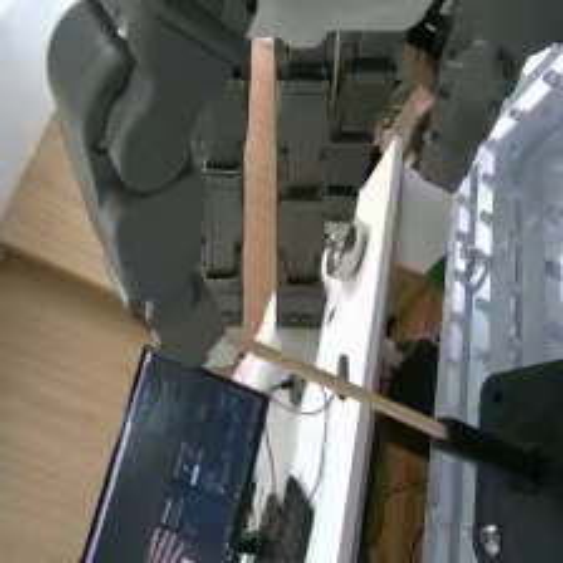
1. Find out if the point at (199,476) is farther than 2000 mm from the camera
(yes/no)
no
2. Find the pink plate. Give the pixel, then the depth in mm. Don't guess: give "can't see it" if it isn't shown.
can't see it
3. Locate the monitor with one point. Don't guess: give "can't see it" if it isn't shown.
(177,458)
4. Say how far the point at (26,227) is from the point at (18,483). (in mm)
roughly 1215 mm
